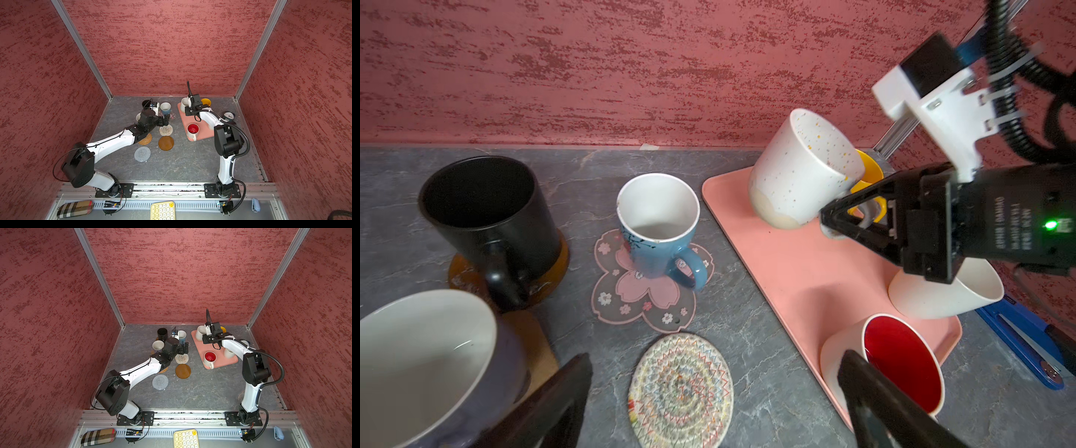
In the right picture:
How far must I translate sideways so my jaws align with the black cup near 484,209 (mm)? Left by 230 millimeters.
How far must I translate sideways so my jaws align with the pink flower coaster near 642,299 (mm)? Left by 83 millimeters.
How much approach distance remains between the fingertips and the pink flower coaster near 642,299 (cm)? About 16.8 centimeters.
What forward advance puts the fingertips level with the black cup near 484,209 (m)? About 0.173 meters.
